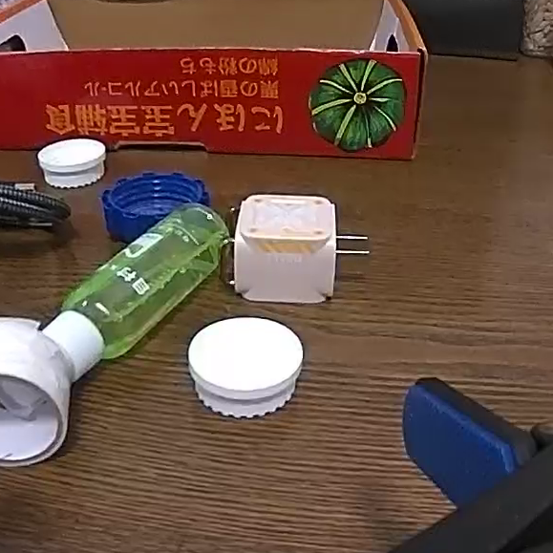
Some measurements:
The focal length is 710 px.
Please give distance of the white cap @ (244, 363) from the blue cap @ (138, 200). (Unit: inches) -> Approximately 5.7 in.
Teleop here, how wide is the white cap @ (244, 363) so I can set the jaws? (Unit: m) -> It's about 0.038 m across.
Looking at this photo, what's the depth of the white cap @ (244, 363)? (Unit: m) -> The depth is 0.242 m.
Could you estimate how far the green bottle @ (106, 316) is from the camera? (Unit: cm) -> Estimated at 25.9 cm.
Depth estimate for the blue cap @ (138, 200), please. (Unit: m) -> The depth is 0.367 m.
